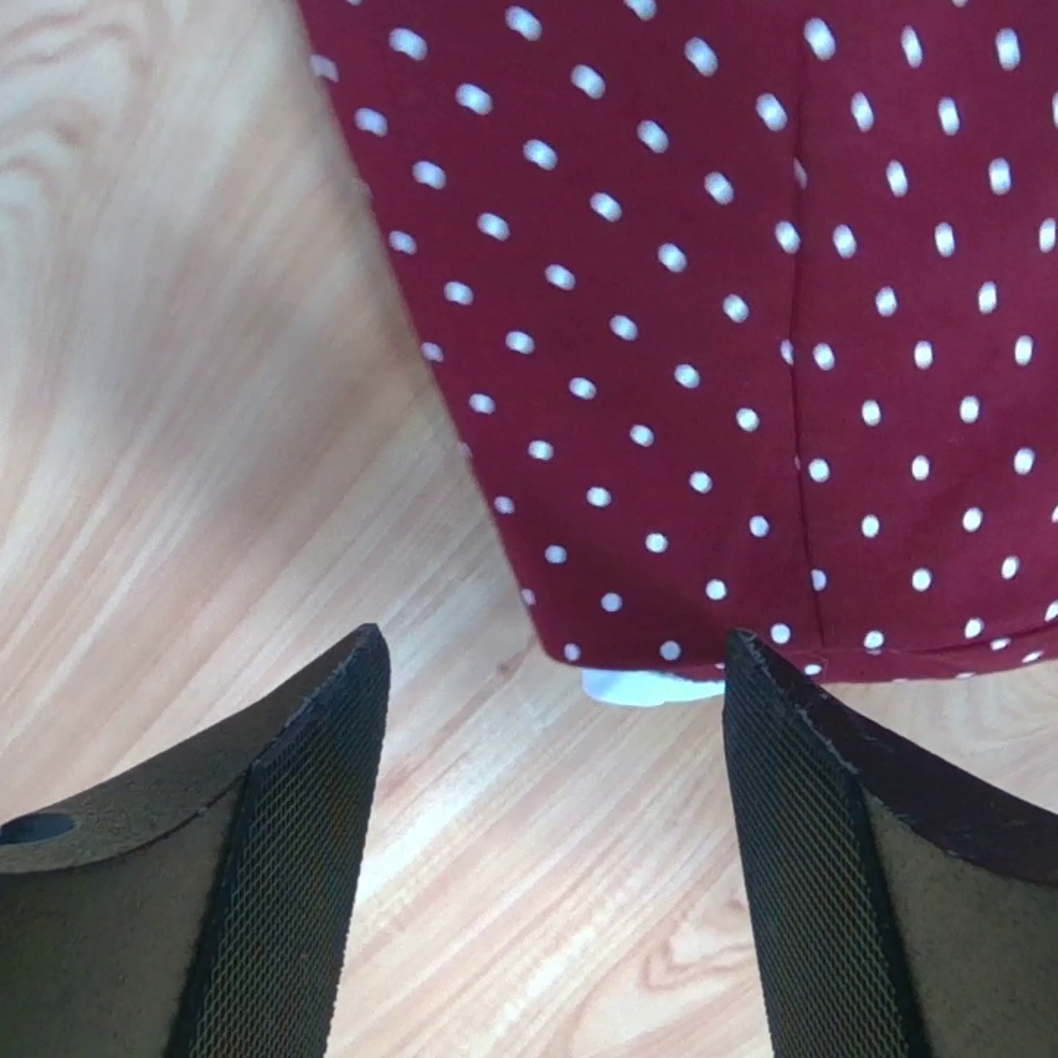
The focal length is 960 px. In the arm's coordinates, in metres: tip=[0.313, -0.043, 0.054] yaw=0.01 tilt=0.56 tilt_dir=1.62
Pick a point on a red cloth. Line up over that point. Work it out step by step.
Red cloth: at (948, 306)
Where the gripper would land: (562, 568)
Offset right in the picture: about 0.070 m
Offset up in the picture: about 0.052 m
Picture right, in the arm's axes = (cos(yaw), sin(yaw)) = (cos(0.01), sin(0.01)) = (1.000, 0.010)
Picture up, in the arm's axes = (-sin(yaw), cos(yaw)) = (-0.010, 1.000)
Move = offset right * picture right + offset up * picture up = 0.070 * (1.000, 0.010) + 0.052 * (-0.010, 1.000) = (0.069, 0.053) m
Goal = tip + move = (0.313, -0.043) + (0.069, 0.053) = (0.382, 0.010) m
Distance to move = sqrt(0.069^2 + 0.053^2) = 0.087 m
Lined up already (within 0.02 m)? 0.087 >= 0.02, so no
